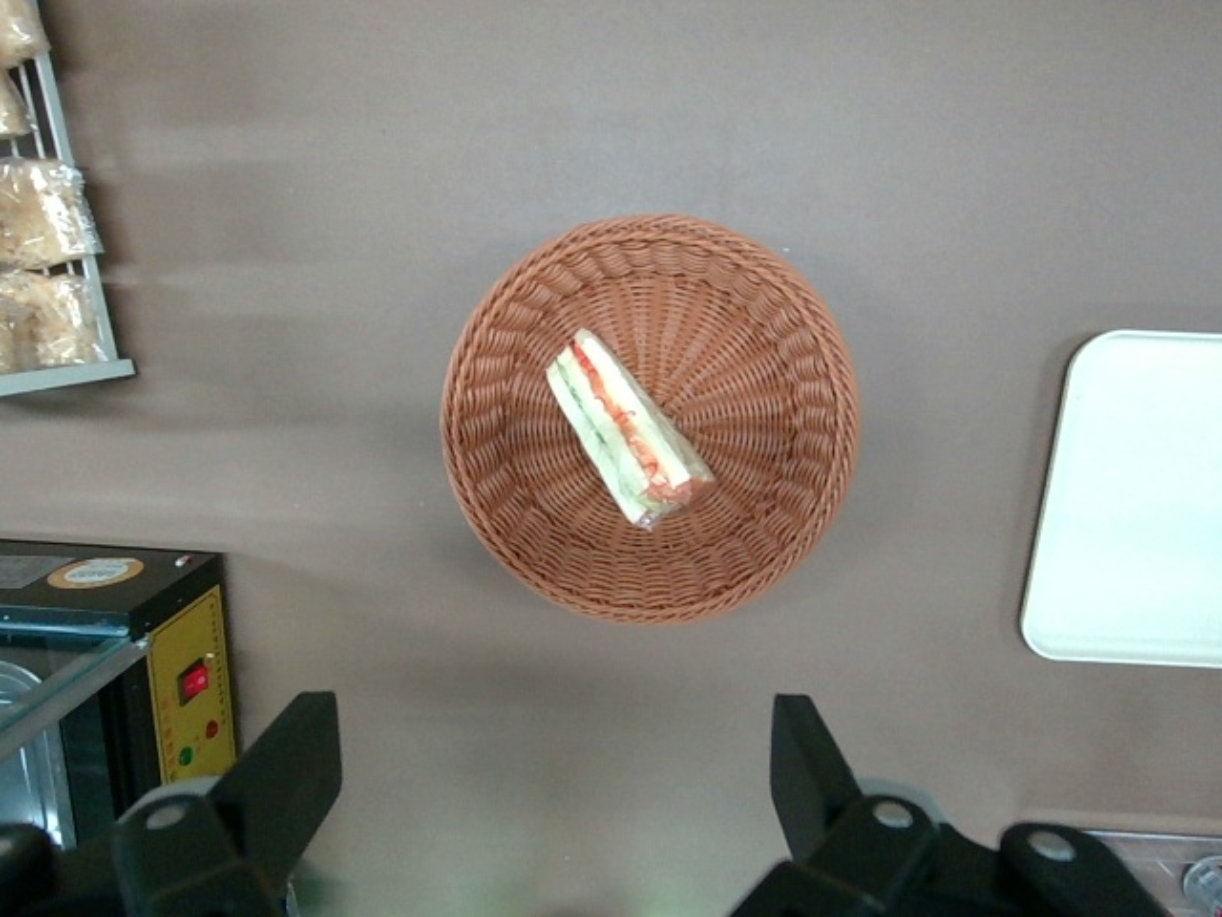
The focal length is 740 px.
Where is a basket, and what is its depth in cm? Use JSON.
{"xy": [722, 333], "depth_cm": 54.3}
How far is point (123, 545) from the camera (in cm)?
61.9
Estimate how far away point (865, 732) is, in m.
0.634
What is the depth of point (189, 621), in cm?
56.3
